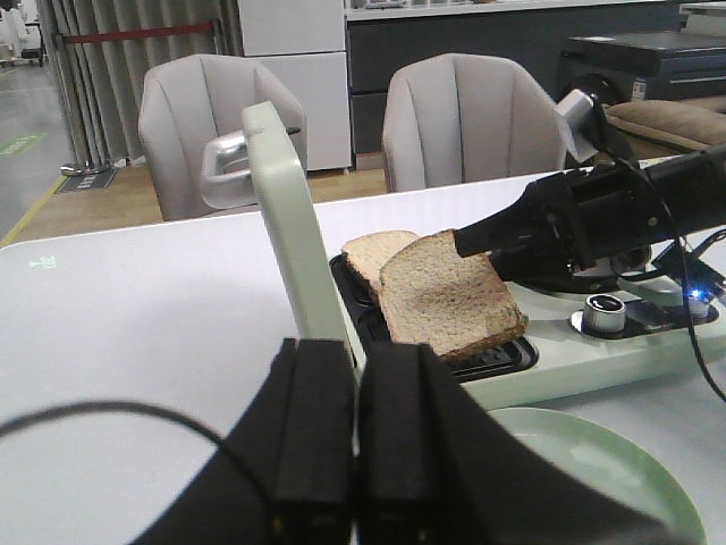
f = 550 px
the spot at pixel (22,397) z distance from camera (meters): 0.524
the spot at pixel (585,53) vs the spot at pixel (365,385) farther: spot at pixel (585,53)
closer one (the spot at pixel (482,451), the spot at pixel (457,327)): spot at pixel (482,451)
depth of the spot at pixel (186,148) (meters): 1.627
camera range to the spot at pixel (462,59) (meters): 1.451
